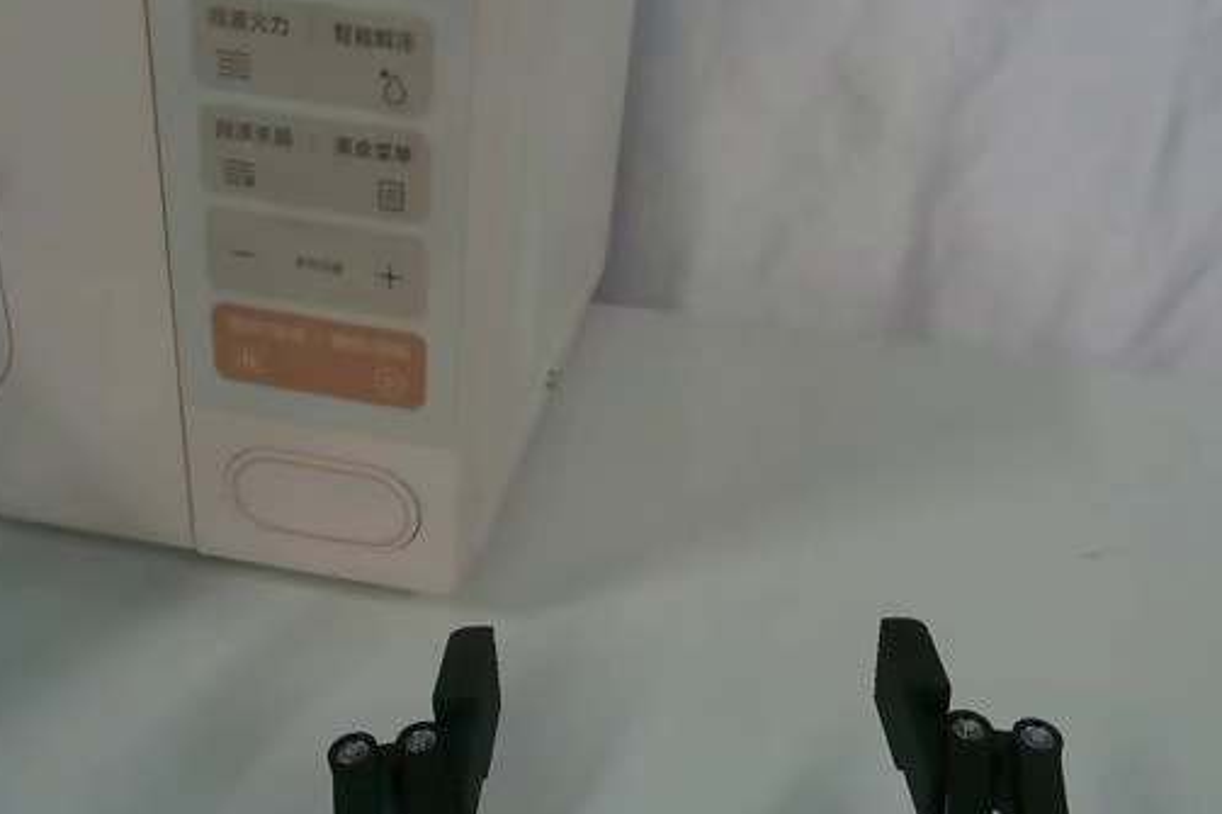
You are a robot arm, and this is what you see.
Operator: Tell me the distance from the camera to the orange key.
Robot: 253 mm.
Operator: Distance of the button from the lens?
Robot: 273 mm.
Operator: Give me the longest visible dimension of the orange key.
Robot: 58 mm.
